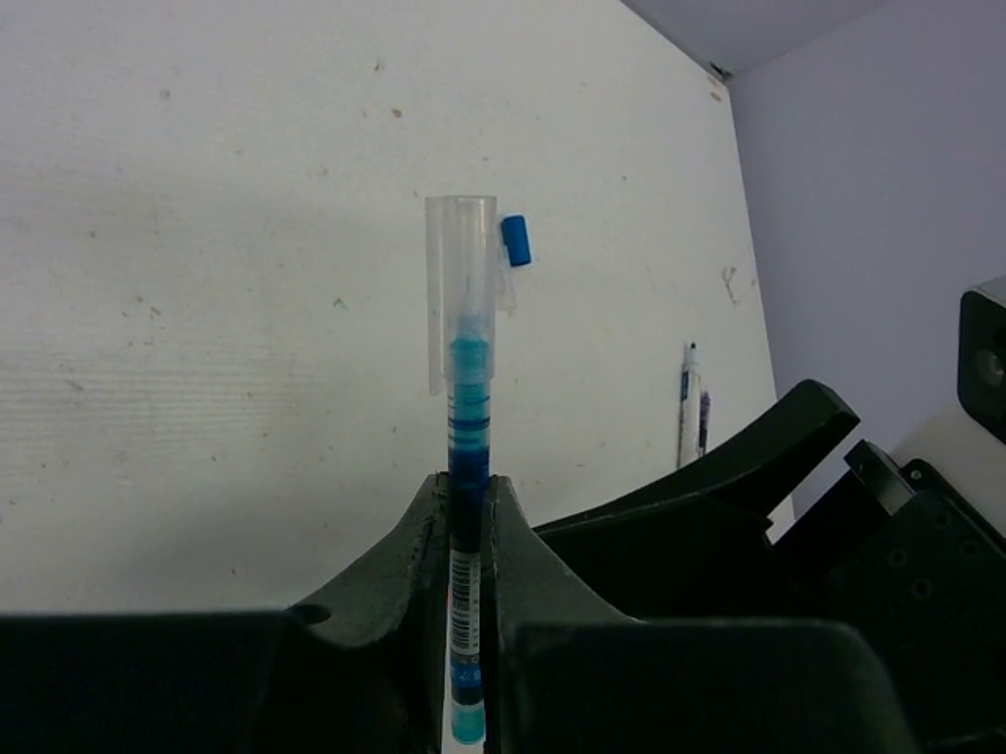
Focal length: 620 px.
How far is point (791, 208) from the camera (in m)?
0.760
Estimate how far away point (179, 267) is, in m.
0.251
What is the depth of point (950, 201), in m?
0.652
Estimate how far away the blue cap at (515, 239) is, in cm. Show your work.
True size ≈ 3.2 cm
Edge pixels: (512, 217), (520, 265)
Apparent size = √((520 − 512)² + (265 − 217)²) = 49 px
Distance = focal length × true size ÷ apparent size = 620 × 3.2 ÷ 49 = 40.5 cm
